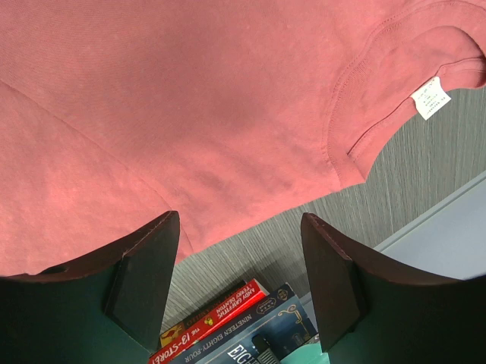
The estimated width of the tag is 25 mm.
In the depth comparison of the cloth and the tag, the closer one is the cloth.
